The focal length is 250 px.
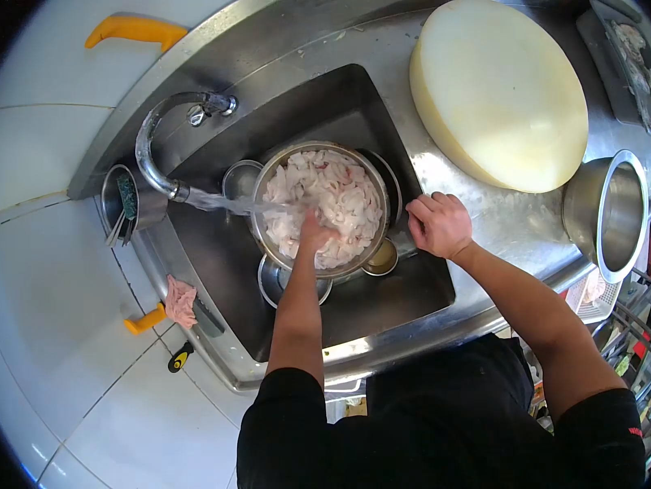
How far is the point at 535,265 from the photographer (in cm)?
40.4

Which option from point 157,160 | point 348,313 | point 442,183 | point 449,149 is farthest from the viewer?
point 348,313

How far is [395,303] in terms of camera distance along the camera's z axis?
2.020 ft

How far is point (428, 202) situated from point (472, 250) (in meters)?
0.109

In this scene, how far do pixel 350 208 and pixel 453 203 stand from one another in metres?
0.315

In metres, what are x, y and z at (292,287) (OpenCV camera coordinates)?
(-0.068, 0.088, 0.507)

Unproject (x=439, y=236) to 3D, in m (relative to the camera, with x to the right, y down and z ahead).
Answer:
(0.185, -0.014, 0.378)

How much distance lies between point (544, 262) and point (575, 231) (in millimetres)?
109

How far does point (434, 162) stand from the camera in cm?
38.9

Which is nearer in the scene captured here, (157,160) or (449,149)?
(449,149)

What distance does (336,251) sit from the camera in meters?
0.690

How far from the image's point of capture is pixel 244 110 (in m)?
0.406

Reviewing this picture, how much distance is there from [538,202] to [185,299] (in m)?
0.809

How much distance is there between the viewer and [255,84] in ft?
1.253

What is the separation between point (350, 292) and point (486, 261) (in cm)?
48.6

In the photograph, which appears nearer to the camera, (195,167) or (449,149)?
(449,149)

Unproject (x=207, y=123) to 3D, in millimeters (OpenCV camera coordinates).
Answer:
(-233, -236, 410)

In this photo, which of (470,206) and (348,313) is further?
(348,313)

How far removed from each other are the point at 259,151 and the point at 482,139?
2.024 feet

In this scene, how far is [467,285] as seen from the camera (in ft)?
1.463

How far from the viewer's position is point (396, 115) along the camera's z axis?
0.374m

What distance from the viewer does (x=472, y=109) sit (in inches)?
11.18

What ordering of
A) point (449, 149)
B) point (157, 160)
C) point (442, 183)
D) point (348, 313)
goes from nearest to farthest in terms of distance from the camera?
point (449, 149) → point (442, 183) → point (157, 160) → point (348, 313)
